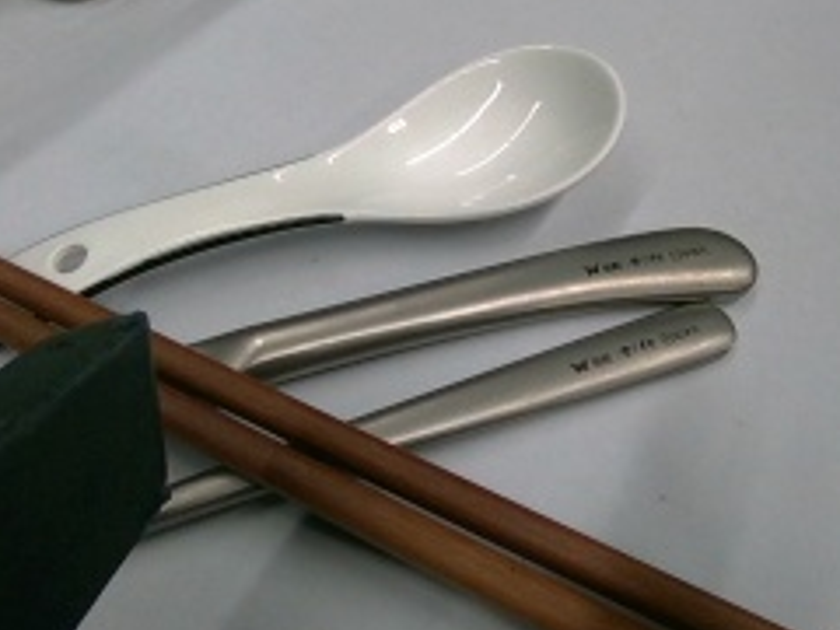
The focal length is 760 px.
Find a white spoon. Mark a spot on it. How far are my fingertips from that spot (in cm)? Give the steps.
Where the fingertips would meet: pixel (523, 340), depth ≈ 11.4 cm
White spoon: pixel (488, 145), depth ≈ 16.4 cm
Ahead = object depth - fingertip depth = 16.4 - 11.4 = 5.0 cm
Right of the fingertips ≈ -0.3 cm
Down from the fingertips ≈ -3.9 cm
Straight-line distance = sqrt(ahead^2 + right^2 + down^2) = sqrt(5.0^2 + (-0.3)^2 + (-3.9)^2) = 6.3 cm
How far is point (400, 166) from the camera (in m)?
0.159
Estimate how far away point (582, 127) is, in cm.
16.4
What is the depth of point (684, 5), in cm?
22.9
